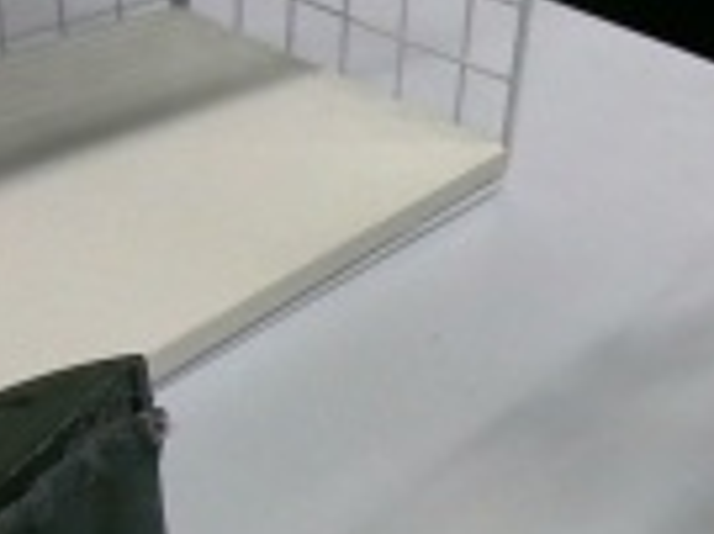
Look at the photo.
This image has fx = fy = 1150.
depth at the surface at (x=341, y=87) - 42.2 centimetres
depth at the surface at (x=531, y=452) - 28.5 centimetres
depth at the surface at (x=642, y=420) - 29.9 centimetres
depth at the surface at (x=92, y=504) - 8.3 centimetres
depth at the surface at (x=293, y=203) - 35.4 centimetres
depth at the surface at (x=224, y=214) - 34.4 centimetres
